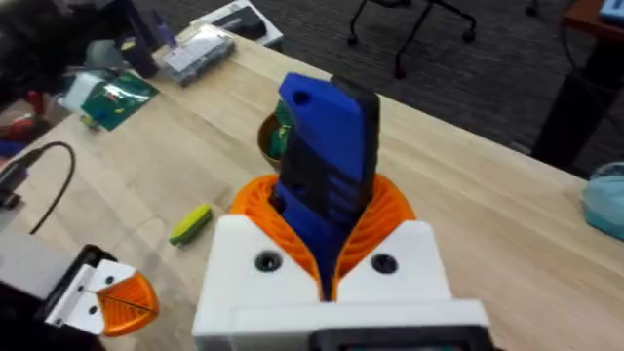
1. How far off is the point at (x=142, y=172) from the point at (x=345, y=199)? Report lengths in mm. Just the number.
743
2. From the camera, how far is the point at (x=345, y=199)? Report lengths in mm. Just the number.
172
3. How far does the camera sit from the point at (x=50, y=182)? Report lengths in mm. Just the number.
821
4. For this image, determine the depth of the point at (x=381, y=44). Report lengths in mm. Just the number.
2226
5. Camera-to-point at (x=448, y=44) range? Report lengths in mm. Just the number.
2116
6. From the camera's viewpoint, is the point at (x=462, y=269) closer in than the point at (x=142, y=172)? True or false?
true
